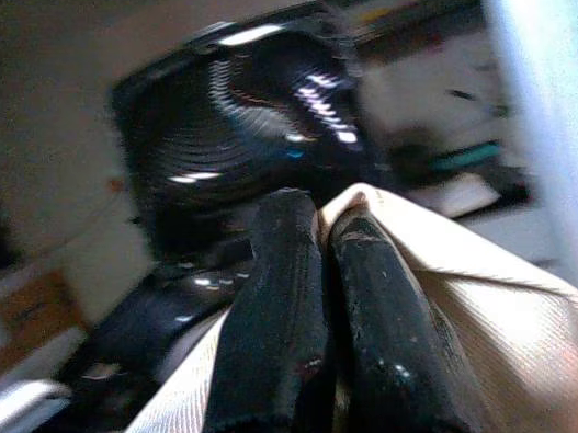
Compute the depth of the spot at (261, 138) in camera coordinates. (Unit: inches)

31.9 in

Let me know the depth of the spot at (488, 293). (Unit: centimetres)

8.9 cm

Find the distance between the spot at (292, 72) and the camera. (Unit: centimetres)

78.4 cm

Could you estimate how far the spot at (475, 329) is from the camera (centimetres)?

8.9 cm

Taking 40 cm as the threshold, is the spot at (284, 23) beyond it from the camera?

Yes

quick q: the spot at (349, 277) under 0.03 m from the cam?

No

